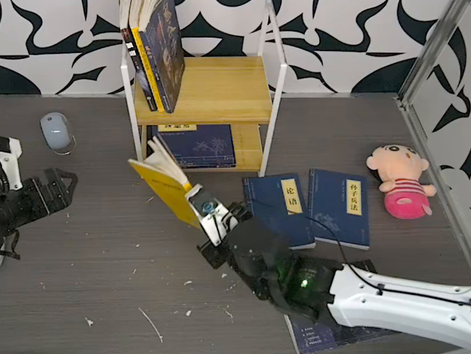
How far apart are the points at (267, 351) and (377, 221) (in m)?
0.40
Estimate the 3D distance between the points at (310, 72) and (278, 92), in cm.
44.7
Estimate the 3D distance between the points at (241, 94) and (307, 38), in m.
0.33
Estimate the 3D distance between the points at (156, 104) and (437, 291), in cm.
58.4
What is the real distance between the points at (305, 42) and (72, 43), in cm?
61.1
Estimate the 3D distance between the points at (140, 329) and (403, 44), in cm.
95.8
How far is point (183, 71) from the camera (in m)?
1.00
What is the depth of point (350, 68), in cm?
122.9
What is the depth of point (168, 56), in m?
0.89
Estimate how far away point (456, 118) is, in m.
1.08
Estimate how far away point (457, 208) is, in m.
1.07
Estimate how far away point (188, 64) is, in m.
1.03
